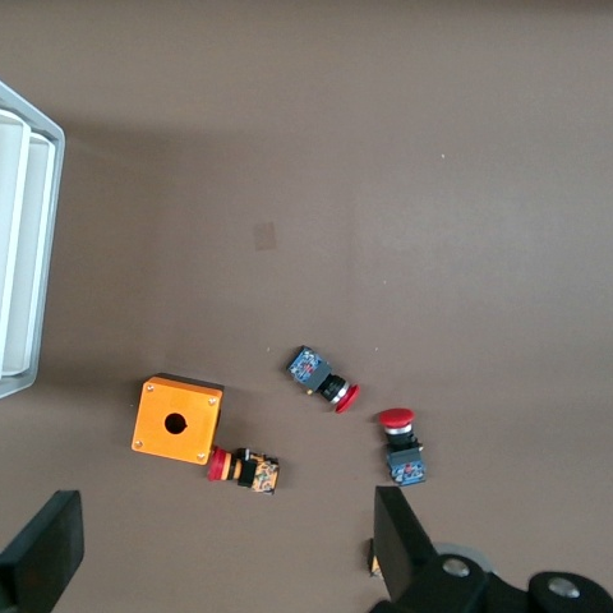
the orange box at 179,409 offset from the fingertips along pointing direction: 13 in.
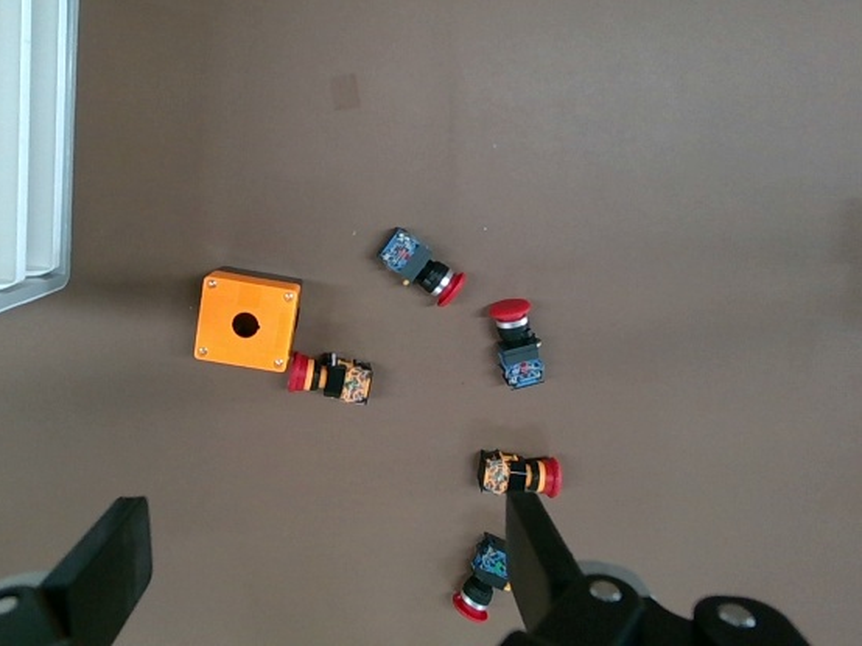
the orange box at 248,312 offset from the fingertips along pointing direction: 13 in.
